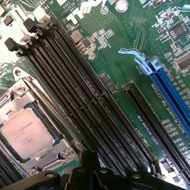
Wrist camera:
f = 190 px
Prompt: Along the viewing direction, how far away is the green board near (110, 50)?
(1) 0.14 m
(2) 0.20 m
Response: 1

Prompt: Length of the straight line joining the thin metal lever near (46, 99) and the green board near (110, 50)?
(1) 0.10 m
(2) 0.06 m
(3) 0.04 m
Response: 2

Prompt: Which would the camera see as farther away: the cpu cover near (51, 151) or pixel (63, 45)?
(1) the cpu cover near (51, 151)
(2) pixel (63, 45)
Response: 1

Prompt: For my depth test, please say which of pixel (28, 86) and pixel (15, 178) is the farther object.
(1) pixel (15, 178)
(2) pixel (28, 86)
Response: 1

